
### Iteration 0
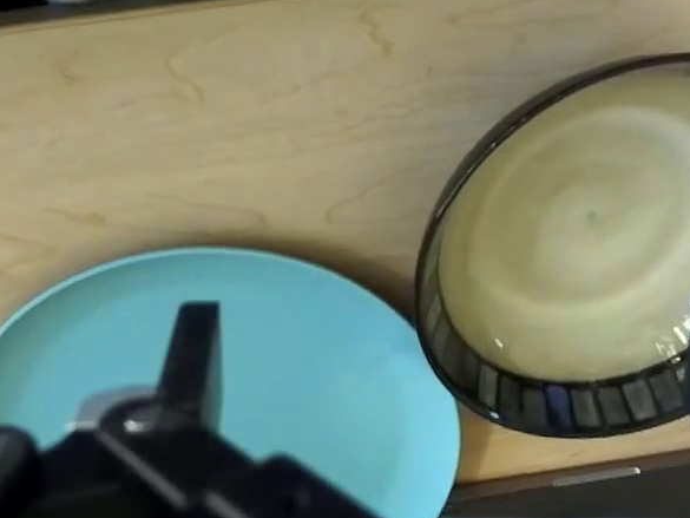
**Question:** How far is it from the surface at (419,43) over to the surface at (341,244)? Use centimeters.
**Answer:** 10.7


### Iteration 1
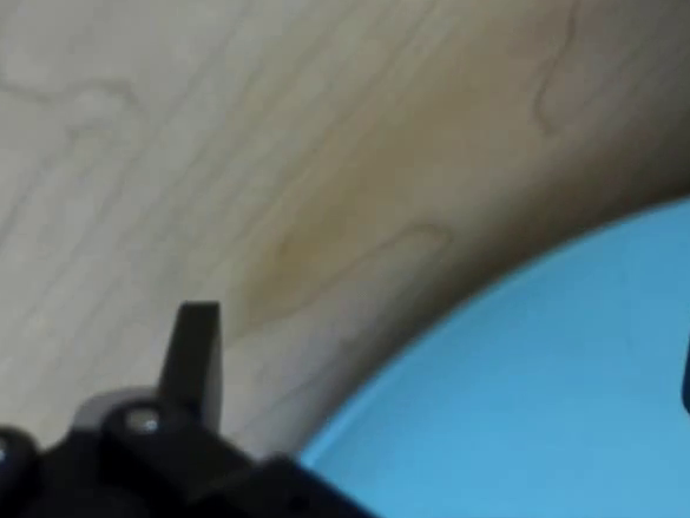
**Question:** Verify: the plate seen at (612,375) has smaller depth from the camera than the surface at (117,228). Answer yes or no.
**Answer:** No.

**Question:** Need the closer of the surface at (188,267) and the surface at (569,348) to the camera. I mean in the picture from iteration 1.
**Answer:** surface at (188,267)


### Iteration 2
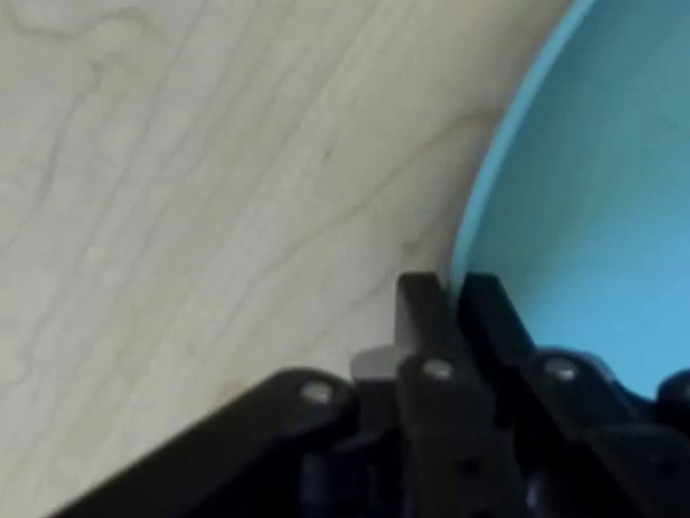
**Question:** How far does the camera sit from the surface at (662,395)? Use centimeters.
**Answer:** 12.7

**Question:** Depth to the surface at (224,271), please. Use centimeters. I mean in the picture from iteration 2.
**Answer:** 17.1


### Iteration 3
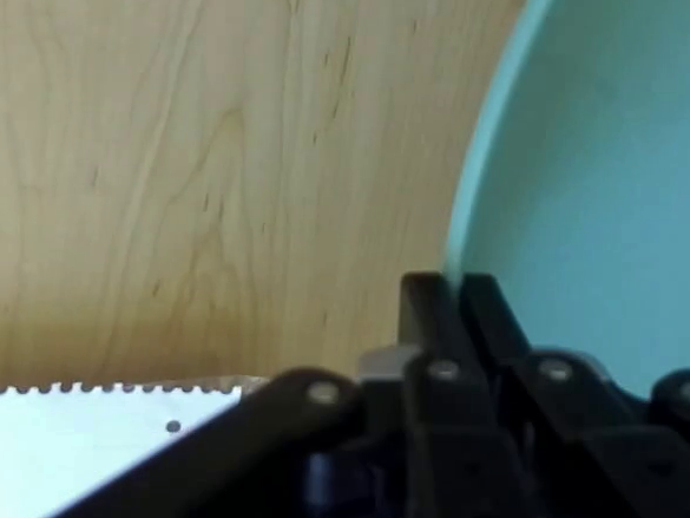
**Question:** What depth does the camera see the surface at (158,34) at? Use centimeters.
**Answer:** 32.3

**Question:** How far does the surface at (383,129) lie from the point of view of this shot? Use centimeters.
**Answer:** 38.3

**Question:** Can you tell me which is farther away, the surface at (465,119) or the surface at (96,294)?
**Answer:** surface at (465,119)


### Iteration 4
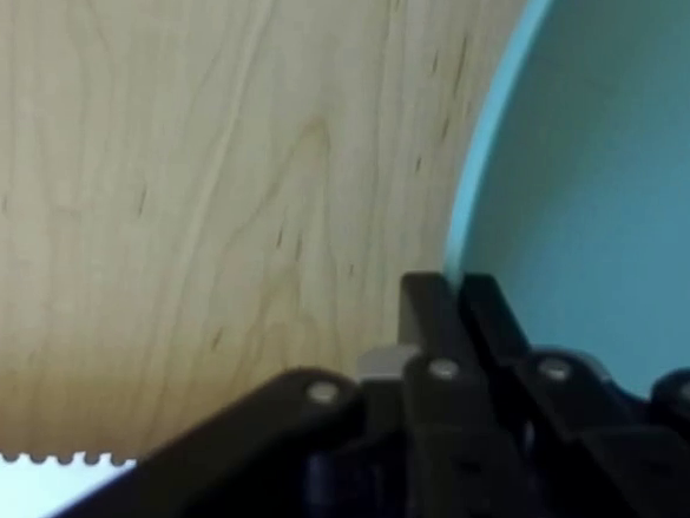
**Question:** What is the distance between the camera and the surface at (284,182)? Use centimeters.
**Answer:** 28.3

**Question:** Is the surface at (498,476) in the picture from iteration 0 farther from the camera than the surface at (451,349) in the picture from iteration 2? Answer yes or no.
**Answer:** Yes.

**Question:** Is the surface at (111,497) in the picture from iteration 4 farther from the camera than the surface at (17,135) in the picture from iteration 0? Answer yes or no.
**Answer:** No.

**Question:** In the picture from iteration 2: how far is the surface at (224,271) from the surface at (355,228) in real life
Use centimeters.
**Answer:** 2.8

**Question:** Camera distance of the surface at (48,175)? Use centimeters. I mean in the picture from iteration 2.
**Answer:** 15.6

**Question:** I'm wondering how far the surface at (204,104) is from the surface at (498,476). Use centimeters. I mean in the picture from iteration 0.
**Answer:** 30.0

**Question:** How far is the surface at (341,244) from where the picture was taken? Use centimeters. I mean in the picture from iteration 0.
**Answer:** 42.7

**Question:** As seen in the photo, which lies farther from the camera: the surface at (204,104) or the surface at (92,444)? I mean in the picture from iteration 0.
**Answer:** surface at (204,104)

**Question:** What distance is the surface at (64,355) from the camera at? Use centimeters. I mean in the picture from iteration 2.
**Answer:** 16.9

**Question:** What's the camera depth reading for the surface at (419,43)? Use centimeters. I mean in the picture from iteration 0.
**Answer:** 37.5

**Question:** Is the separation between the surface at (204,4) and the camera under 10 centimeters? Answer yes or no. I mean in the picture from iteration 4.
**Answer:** No.

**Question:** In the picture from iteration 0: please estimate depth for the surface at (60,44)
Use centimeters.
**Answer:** 35.1

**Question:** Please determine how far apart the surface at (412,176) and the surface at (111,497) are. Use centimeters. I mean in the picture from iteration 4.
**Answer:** 21.3

